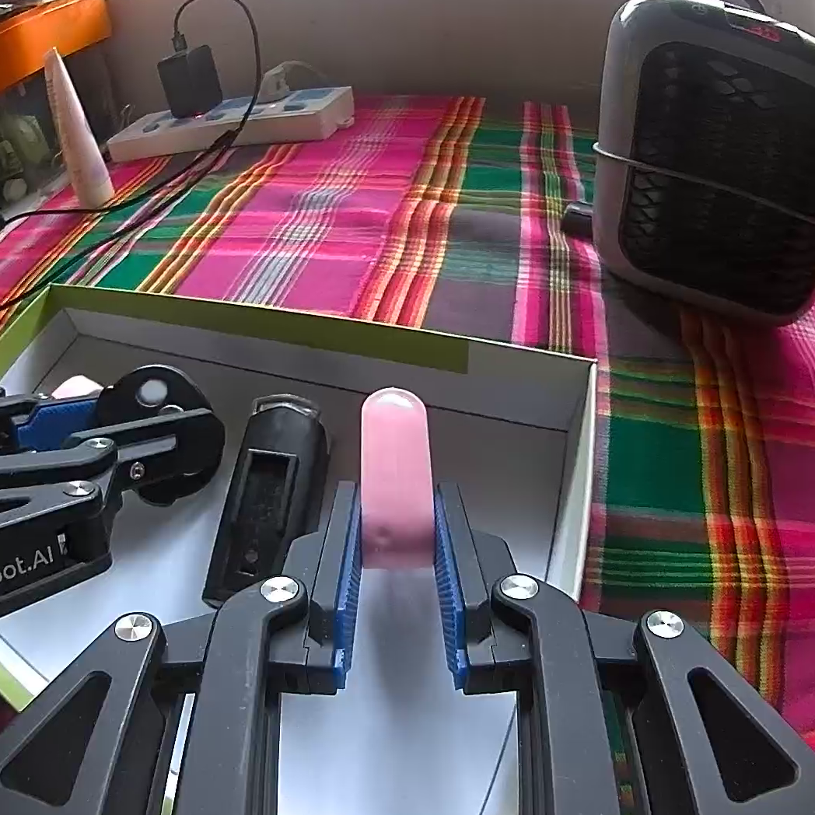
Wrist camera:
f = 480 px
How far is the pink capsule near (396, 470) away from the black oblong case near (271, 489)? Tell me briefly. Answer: They're about 1.4 inches apart.
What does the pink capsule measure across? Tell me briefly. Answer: 0.7 inches
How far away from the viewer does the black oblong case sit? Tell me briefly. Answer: 4.9 inches from the camera.
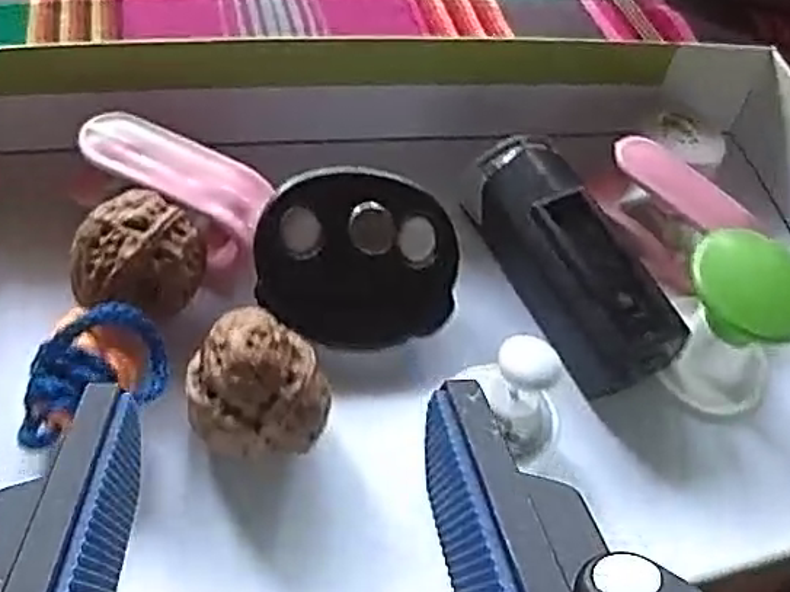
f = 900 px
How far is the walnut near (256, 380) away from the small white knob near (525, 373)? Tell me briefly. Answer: They're about 2.0 inches apart.
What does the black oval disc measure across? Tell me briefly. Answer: 1.9 inches
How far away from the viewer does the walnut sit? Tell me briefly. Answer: 6.3 inches from the camera.
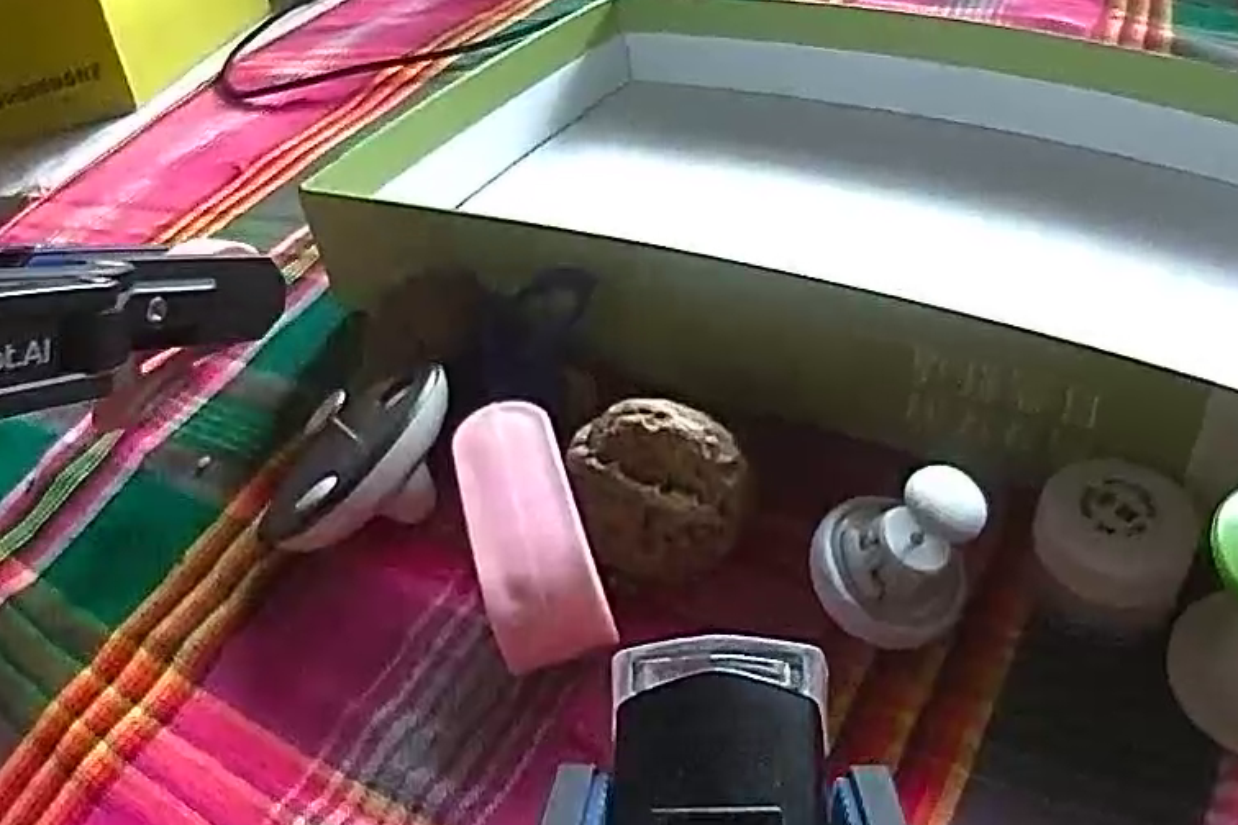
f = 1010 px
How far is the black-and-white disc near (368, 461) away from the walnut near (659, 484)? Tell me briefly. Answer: They're about 2.1 inches apart.
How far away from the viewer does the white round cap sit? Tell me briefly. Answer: 5.9 inches from the camera.
